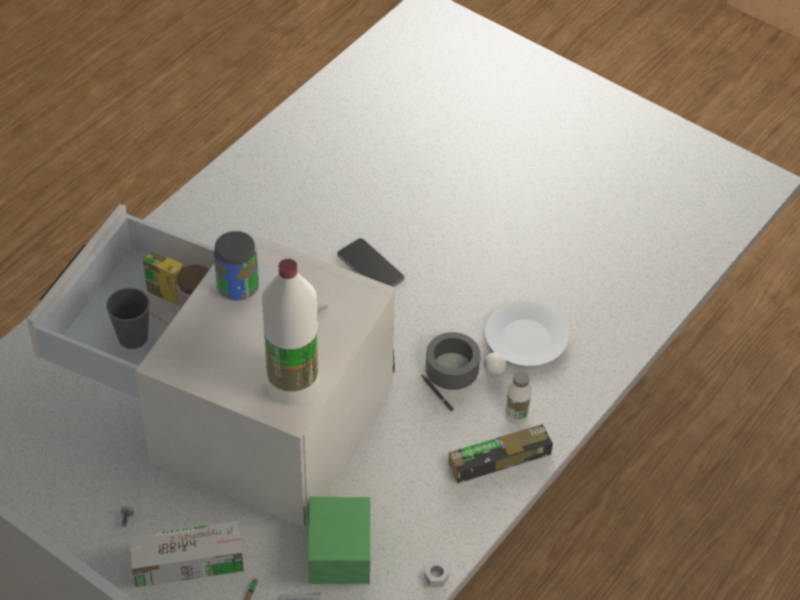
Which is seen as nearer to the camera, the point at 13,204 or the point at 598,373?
the point at 598,373

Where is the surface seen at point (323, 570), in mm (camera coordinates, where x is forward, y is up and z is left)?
(2903, -468, 132)

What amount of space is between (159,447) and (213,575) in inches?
10.25

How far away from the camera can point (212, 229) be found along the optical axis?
3472mm

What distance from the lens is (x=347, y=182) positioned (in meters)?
3.567

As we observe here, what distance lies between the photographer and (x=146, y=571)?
9.492ft

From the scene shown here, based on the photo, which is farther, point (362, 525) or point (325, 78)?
point (325, 78)

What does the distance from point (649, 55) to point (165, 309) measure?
2.138m

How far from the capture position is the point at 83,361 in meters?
3.000

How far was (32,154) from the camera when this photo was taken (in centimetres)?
448.2

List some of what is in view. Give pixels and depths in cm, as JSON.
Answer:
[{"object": "bottle", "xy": [518, 398], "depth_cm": 310.7}]

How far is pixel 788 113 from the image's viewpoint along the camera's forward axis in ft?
15.251

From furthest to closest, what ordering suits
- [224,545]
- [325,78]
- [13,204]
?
1. [13,204]
2. [325,78]
3. [224,545]

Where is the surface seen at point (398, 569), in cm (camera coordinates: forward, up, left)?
(296.1, -47.6, 0.3)

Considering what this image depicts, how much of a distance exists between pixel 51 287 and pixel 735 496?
1.659 m

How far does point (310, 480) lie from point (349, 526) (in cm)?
10.5

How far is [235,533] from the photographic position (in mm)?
2927

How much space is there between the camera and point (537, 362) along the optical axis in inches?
127.73
